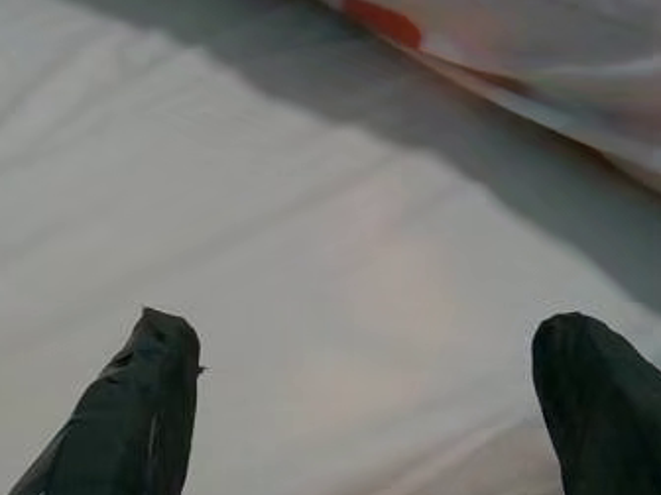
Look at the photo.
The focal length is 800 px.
camera distance difference point (89, 44) vs point (441, 387) = 12.7 cm
depth of point (69, 217) = 35.7 cm
point (42, 67) z distance from camera = 42.2 cm
camera-to-point (628, 346) distance = 9.5 cm
point (42, 67) / point (89, 44) distance = 2.9 cm
point (530, 482) distance from lens = 32.0 cm
depth of point (362, 327) = 31.9 cm
